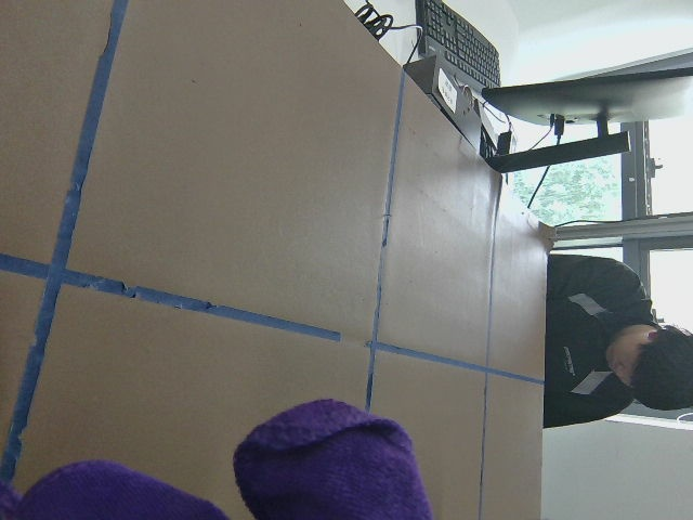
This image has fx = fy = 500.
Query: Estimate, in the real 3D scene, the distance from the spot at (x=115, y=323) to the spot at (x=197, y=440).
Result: 0.125 m
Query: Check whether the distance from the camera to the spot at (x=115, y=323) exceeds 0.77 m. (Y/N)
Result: N
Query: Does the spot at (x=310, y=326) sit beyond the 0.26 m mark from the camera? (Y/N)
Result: Y
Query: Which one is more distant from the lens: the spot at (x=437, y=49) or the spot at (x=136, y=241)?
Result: the spot at (x=437, y=49)
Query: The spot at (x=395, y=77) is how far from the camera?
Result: 0.713 m
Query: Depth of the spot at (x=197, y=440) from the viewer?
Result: 0.418 m
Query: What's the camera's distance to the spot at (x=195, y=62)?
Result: 0.430 m
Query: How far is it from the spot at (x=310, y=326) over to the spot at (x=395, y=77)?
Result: 0.388 m
